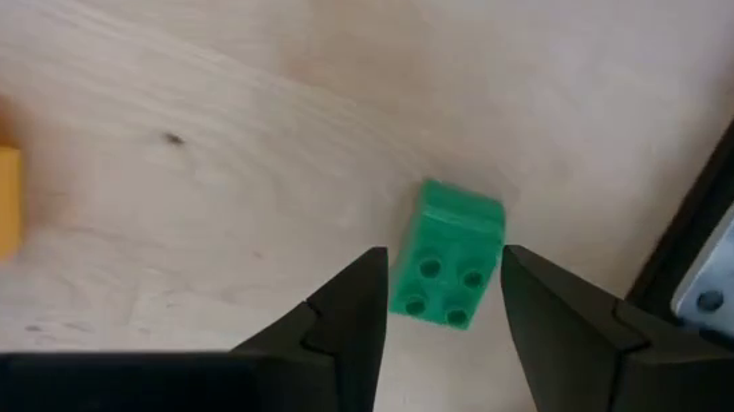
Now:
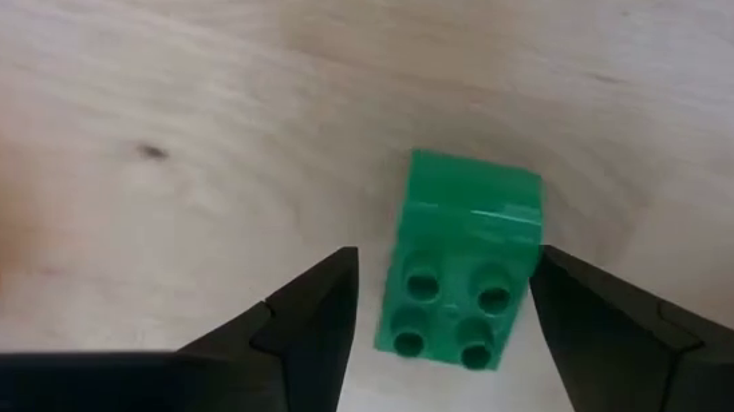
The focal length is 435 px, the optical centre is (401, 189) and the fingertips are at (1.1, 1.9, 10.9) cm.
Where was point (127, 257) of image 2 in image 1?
[143, 219]
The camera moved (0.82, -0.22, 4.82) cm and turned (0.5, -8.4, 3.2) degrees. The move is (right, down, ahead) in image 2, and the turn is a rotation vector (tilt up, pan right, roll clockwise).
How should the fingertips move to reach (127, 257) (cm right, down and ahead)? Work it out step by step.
Same point in image 1: (143, 219)
Lens distortion: small
Without the rotation = (143, 219) rotated by (-0.5, 8.4, -3.2) degrees = (225, 232)
Shift in x = 225 - 127 = 98 px
Pixels from centre = 225 - 401 = -176 px
Depth = (focal length · move right - pixels from centre · move ahead) / shift = (435 · 0.82 - (-176) · 4.82) / 98 = (356.7 - (-848.32)) / 98 = 1205.02 / 98 = 12.3 cm
Right of the camera = (x - centre x) · depth / focal length = (127 - 401) · 12.3 / 435 = -7.7 cm
Down from the camera = (y - centre y) · depth / focal length = (257 - 189) · 12.3 / 435 = 1.9 cm
Offset = (right, down, depth) - fingertips = (-7.7, 1.9, 12.3) - (1.1, 1.9, 10.9) = (-8.8, 0.0, 1.4) cm
Would closing now pinch that exact spot? no
